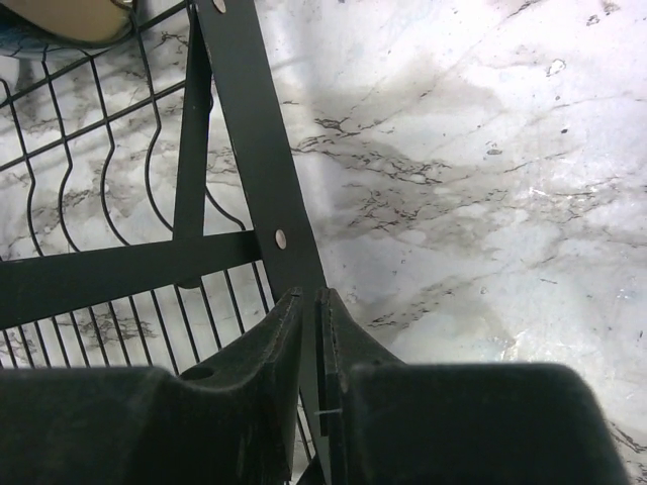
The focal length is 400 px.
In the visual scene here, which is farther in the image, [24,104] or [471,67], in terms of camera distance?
[24,104]

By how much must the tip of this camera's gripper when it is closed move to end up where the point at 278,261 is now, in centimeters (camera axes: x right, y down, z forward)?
(-1.6, -1.2, 3.1)

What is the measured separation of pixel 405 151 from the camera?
194 mm

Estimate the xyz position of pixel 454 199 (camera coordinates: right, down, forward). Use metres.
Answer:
(0.061, -0.022, 0.190)

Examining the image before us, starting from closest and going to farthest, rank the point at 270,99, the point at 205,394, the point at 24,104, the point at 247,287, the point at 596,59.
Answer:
the point at 205,394 → the point at 596,59 → the point at 270,99 → the point at 247,287 → the point at 24,104

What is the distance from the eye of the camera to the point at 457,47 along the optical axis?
18.0 centimetres

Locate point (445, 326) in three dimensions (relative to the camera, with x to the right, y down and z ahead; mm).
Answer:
(60, 41, 200)

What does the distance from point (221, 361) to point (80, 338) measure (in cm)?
26.5

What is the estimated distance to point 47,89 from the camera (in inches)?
10.47

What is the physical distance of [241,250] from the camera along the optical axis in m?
0.175

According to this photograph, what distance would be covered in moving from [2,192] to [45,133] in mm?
65

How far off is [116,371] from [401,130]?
182 millimetres

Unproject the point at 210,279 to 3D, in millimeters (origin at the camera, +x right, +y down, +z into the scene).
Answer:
(-71, 21, 244)

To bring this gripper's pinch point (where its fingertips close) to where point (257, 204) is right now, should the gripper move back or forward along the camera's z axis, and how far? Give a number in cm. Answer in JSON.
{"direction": "forward", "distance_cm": 2.5}

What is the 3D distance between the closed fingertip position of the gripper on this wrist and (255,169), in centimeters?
6.6

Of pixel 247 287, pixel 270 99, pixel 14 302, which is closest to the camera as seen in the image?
pixel 14 302

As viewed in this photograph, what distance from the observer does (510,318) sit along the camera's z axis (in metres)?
0.189

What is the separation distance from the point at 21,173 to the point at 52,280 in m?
0.241

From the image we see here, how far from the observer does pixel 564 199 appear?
0.174m

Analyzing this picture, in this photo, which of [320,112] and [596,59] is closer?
[596,59]

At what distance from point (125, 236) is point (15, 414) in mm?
254

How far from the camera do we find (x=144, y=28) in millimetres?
234

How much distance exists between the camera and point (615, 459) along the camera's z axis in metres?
0.029

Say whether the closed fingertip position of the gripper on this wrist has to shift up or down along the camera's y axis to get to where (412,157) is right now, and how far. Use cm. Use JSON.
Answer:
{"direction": "up", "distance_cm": 6.3}

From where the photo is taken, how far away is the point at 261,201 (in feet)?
0.582

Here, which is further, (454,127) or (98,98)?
(98,98)

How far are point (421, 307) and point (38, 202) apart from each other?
276 millimetres
